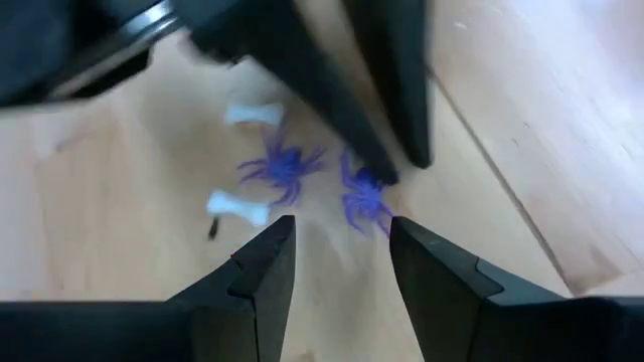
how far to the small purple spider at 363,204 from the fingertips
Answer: 0.018 m.
